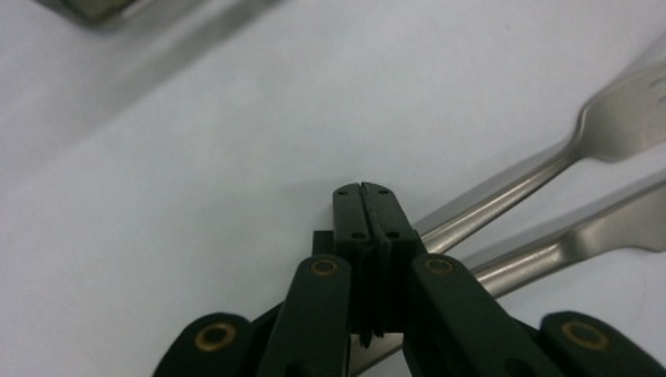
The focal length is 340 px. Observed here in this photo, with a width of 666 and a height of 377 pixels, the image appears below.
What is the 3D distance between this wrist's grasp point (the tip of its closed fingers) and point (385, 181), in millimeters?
13

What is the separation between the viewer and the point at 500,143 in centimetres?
11.0

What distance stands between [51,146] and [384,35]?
0.360 ft

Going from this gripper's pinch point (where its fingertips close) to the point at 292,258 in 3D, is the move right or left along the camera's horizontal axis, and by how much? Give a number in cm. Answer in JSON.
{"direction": "left", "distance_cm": 2.2}

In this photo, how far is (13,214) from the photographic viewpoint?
10.5cm

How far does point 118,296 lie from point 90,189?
0.035 m

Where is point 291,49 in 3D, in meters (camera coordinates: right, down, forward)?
(-0.013, -0.044, 0.107)

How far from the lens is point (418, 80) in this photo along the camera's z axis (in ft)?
0.356

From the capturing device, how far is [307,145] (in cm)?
10.8

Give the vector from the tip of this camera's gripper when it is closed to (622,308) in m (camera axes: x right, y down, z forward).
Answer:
(0.088, 0.033, 0.000)

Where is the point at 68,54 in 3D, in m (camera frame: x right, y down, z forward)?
(-0.081, -0.042, 0.104)

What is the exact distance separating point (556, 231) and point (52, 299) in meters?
0.164

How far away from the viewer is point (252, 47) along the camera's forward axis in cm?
10.6

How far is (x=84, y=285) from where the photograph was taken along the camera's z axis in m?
0.107

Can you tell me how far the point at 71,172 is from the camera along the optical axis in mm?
105

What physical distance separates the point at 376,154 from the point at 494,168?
3.9cm

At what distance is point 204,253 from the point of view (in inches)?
4.25

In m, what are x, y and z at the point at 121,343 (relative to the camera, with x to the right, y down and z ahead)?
(-0.067, 0.049, 0.108)

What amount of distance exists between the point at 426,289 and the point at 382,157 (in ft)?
0.180

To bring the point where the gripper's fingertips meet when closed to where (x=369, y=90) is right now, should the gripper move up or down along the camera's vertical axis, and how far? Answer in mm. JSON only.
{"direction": "up", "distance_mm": 39}

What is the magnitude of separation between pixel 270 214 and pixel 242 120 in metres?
0.031

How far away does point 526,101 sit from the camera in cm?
11.0
